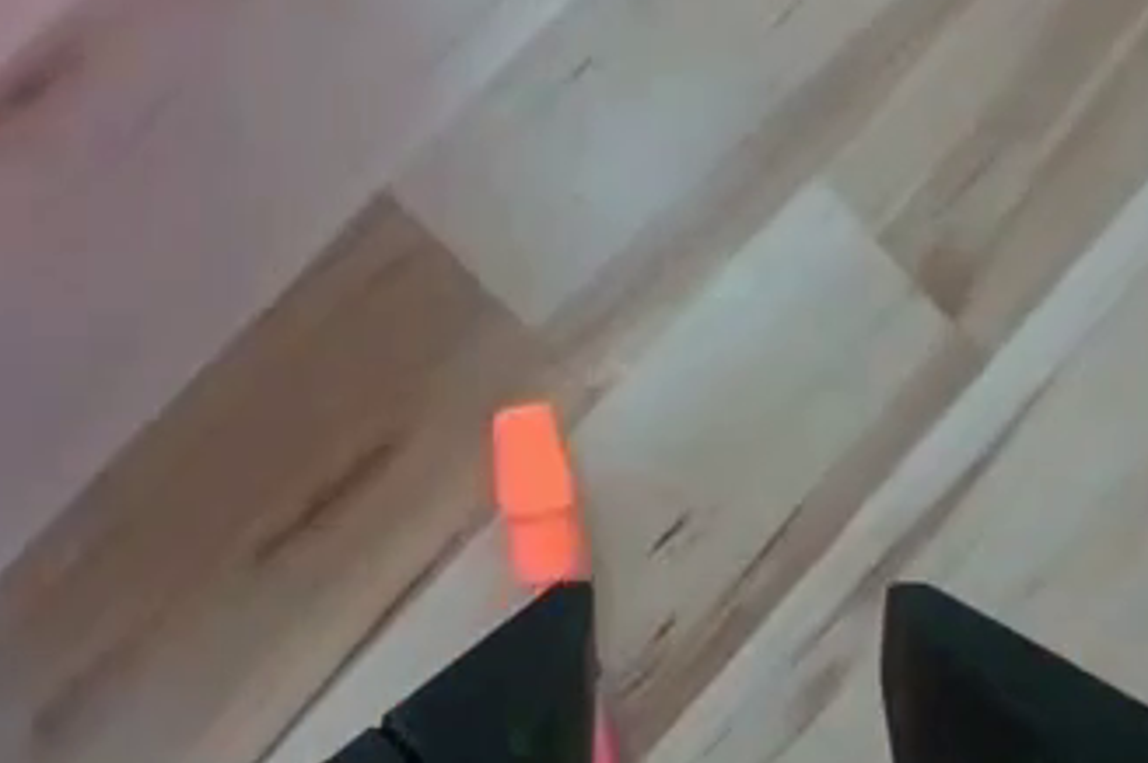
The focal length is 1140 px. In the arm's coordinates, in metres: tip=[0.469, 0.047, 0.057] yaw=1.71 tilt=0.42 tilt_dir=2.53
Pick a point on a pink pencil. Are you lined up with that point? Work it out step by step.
Pink pencil: pixel (533, 484)
Going straight down, the gripper lands at: (597, 550)
Gap right in the image ≈ -0.011 m
Gap up in the image ≈ 0.011 m
Image right, in the arm's axes = (cos(yaw), sin(yaw)) = (cos(1.71), sin(1.71)) = (-0.139, 0.990)
Image up, in the arm's axes = (-sin(yaw), cos(yaw)) = (-0.990, -0.139)
Move = gap right · image right + gap up · image up = -0.011 · (-0.139, 0.990) + 0.011 · (-0.990, -0.139) = (-0.009, -0.012) m
New position = tip + move = (0.469, 0.047) + (-0.009, -0.012) = (0.460, 0.035) m
Distance to move = √((-0.009)² + (-0.012)²) = 0.015 m
Lined up (within 0.02 m)? 0.015 < 0.02, so yes
